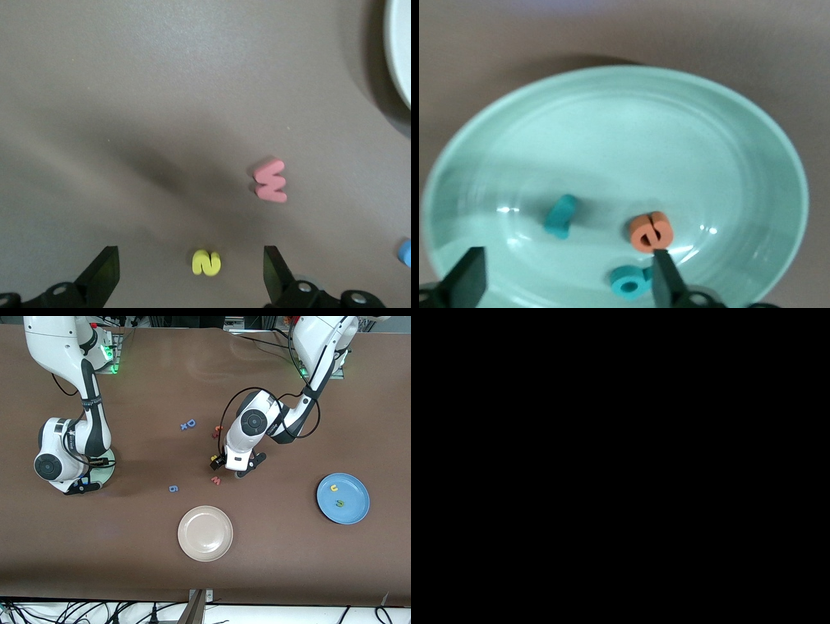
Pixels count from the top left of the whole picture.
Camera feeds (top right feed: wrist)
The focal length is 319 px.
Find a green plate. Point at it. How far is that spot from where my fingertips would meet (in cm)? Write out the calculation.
Where the fingertips would meet: at (571, 259), depth ~ 16.4 cm
Green plate: at (739, 158), depth ~ 16.6 cm
Ahead = object depth - fingertip depth = 16.6 - 16.4 = 0.2 cm
Right of the fingertips ~ 8.8 cm
Down from the fingertips ~ -5.2 cm
Distance = sqrt(ahead**2 + right**2 + down**2) = sqrt(0.2**2 + 8.8**2 + (-5.2)**2) = 10.2 cm
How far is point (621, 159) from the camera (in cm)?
17.1
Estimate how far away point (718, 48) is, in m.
0.150
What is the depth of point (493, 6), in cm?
14.1
